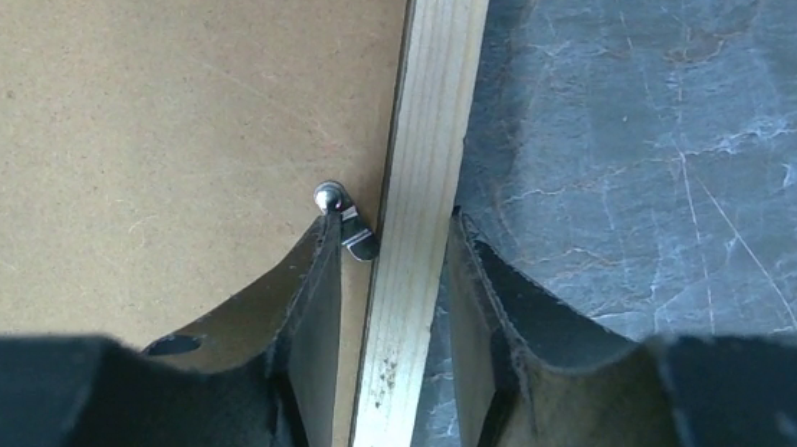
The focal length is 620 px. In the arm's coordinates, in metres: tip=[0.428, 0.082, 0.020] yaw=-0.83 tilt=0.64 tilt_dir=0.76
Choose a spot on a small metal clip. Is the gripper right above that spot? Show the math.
Small metal clip: at (331, 197)
Going straight down, the gripper lands at: (395, 225)
Error right in the image ≈ -0.016 m
Error up in the image ≈ 0.006 m
Image right, in the arm's axes = (cos(yaw), sin(yaw)) = (cos(-0.83), sin(-0.83)) = (0.675, -0.738)
Image up, in the arm's axes = (-sin(yaw), cos(yaw)) = (0.738, 0.675)
Move = error right × image right + error up × image up = -0.016 × (0.675, -0.738) + 0.006 × (0.738, 0.675) = (-0.006, 0.016) m
Goal = tip + move = (0.428, 0.082) + (-0.006, 0.016) = (0.422, 0.098) m
Length of the move = √((-0.006)² + 0.016²) = 0.017 m
Lined up (within 0.02 m)? 0.017 < 0.02, so yes
